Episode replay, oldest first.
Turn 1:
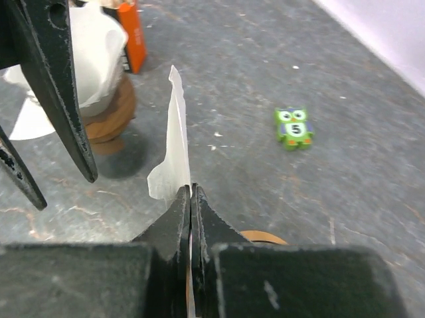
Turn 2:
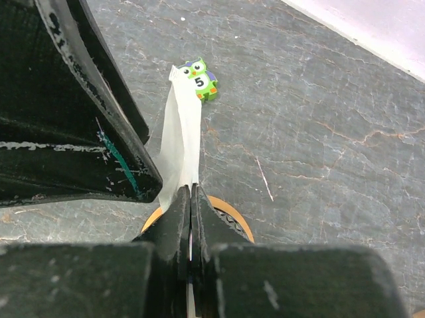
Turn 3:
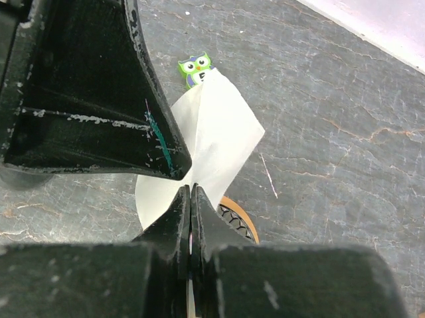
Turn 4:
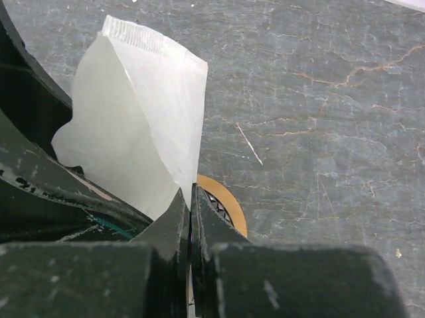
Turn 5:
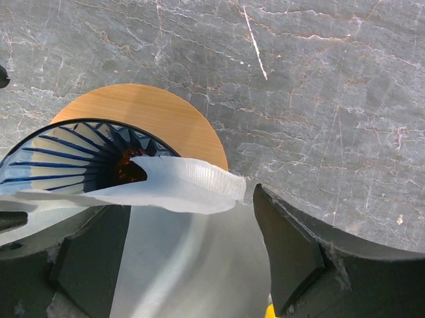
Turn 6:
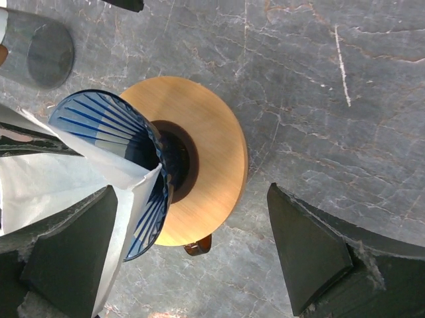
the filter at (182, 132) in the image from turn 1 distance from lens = 14 cm
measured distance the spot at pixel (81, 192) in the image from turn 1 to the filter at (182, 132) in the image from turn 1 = 32 cm
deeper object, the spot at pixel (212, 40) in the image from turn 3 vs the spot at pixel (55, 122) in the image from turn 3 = the spot at pixel (212, 40) in the image from turn 3
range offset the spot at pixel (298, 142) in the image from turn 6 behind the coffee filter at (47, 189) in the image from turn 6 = 11 cm
